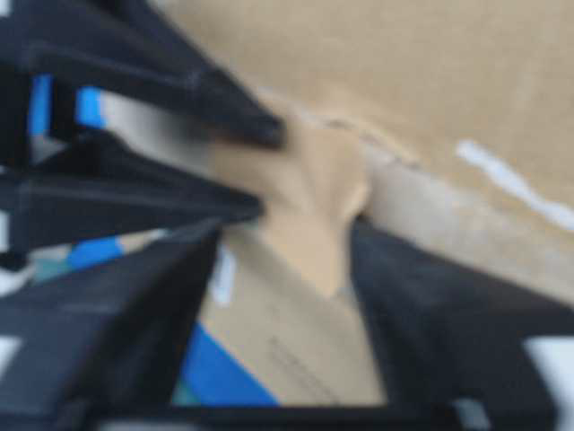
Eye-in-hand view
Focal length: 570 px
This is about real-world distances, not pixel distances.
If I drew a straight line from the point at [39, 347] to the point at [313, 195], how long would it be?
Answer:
12.4 cm
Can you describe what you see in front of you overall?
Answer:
I see black gripper parts reaching in from the left and along the bottom, close to brown material that looks like cardboard. There are some bright blue areas on the left and a whitish strip on the right.
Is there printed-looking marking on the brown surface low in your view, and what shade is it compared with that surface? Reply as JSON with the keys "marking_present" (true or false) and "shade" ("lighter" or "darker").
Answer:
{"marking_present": true, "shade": "darker"}
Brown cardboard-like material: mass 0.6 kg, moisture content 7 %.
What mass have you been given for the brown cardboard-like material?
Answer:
0.6 kg
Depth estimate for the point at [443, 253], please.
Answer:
15.7 cm
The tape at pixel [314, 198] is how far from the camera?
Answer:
18.5 cm
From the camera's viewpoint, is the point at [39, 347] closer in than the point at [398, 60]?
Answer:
yes
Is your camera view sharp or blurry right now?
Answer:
The view is blurry, with little fine detail visible.
